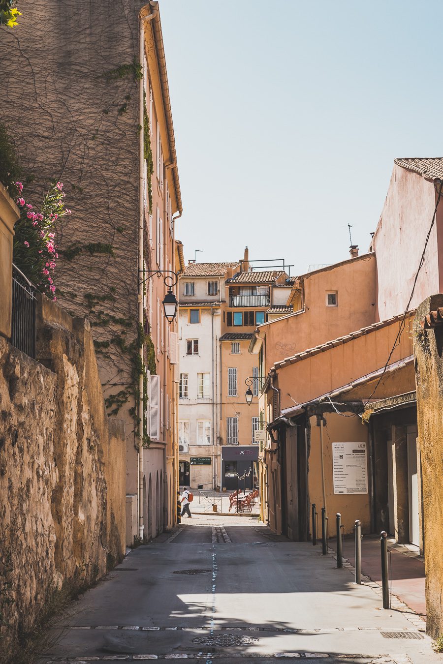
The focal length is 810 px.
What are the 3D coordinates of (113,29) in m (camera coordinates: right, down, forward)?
(-2.69, -7.58, 20.17)

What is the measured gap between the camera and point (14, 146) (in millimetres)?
8930

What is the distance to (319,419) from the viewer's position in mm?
19047

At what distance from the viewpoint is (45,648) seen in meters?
7.21

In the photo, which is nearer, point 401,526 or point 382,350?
point 401,526

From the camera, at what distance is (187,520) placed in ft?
132

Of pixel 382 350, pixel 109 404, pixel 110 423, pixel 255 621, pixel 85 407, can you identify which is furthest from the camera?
pixel 382 350

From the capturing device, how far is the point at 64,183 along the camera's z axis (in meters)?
19.9

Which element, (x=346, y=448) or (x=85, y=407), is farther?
(x=346, y=448)

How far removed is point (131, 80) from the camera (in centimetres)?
2002

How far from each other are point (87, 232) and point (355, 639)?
1388 centimetres

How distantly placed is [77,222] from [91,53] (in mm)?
4334

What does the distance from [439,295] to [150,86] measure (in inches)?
695

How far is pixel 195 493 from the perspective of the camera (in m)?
64.1

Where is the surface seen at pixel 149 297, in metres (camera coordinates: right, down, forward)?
(-2.00, -0.96, 22.31)

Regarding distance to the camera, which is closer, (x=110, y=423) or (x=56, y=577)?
(x=56, y=577)

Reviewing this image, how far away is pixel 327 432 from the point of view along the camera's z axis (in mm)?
19109

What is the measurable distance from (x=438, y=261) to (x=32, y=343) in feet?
43.9

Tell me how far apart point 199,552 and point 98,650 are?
10.3m

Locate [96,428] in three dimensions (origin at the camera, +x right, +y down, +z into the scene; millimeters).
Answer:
(-1881, 1445, 12102)

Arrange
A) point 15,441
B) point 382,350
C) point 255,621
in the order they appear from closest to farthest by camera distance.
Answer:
point 15,441 < point 255,621 < point 382,350

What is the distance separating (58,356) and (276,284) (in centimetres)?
6068

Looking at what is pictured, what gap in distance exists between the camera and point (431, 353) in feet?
24.6
